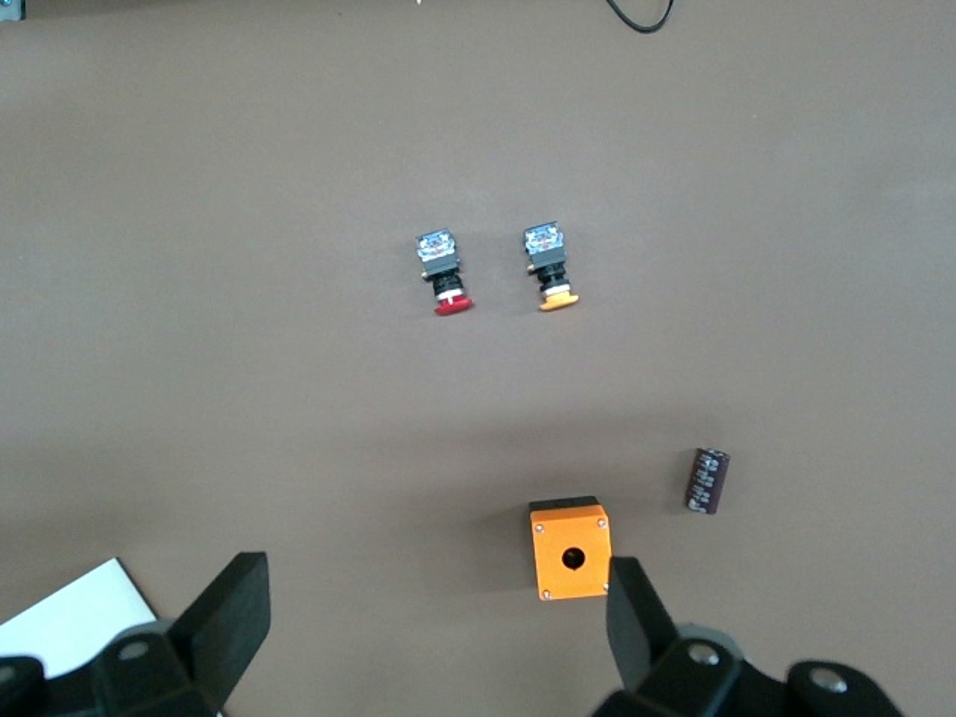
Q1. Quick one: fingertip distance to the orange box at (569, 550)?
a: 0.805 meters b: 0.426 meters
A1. b

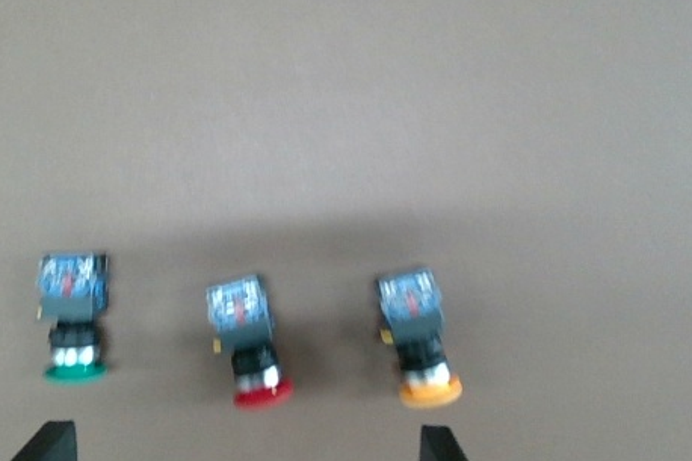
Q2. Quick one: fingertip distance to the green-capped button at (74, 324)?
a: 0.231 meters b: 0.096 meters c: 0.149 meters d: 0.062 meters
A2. a

